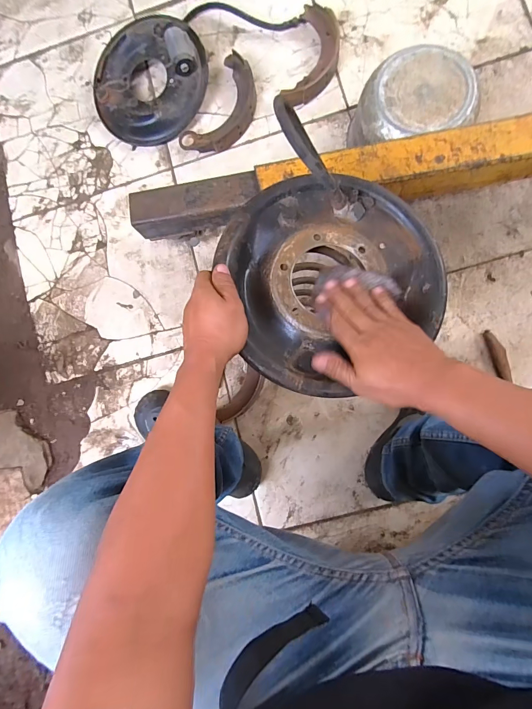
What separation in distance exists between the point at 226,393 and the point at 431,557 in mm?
469

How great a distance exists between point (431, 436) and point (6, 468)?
828 mm

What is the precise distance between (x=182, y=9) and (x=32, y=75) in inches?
15.20

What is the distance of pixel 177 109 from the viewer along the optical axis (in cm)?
74.9

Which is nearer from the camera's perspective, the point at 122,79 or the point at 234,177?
the point at 234,177

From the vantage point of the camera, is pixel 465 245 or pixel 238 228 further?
pixel 465 245

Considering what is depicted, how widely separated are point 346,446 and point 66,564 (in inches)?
21.03

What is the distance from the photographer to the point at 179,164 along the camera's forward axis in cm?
78.1

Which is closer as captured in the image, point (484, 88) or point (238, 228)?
point (238, 228)

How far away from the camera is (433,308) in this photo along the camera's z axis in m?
0.406

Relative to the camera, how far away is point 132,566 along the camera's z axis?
0.736 feet

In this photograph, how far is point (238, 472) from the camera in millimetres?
589

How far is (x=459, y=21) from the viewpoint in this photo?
721 mm

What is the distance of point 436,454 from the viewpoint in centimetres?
50.0

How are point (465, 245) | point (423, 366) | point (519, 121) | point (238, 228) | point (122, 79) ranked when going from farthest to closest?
point (122, 79)
point (465, 245)
point (519, 121)
point (238, 228)
point (423, 366)

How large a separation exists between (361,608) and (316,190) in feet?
1.486

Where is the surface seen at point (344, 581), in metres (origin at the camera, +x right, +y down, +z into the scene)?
(0.077, 0.221, 0.342)

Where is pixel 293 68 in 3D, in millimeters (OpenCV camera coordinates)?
(61, -623, 764)

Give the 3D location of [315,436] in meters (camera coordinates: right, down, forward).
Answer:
(0.099, 0.164, 0.699)

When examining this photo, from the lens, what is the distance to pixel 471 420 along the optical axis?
11.45 inches

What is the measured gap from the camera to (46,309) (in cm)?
79.3

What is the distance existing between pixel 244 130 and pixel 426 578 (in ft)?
2.736

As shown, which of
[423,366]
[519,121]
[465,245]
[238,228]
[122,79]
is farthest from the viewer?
[122,79]
